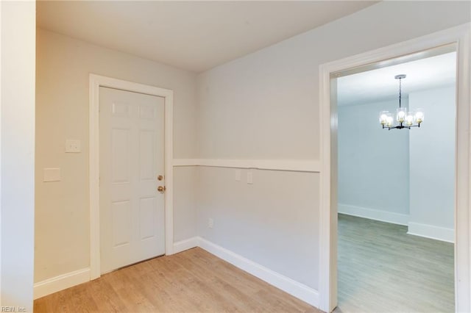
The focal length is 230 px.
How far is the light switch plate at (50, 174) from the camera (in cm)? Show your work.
Endpoints: (43, 174), (60, 174)
Physical size ≈ 16.6 cm
Size in pixels = 60 - 43 = 17 px
Depth = focal length * physical size / size in pixels = 230 * 16.6 / 17 = 224.6 cm
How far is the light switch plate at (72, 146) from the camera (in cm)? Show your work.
Endpoints: (65, 146), (80, 146)
Physical size ≈ 15.8 cm
Size in pixels = 80 - 65 = 15 px
Depth = focal length * physical size / size in pixels = 230 * 15.8 / 15 = 242.3 cm
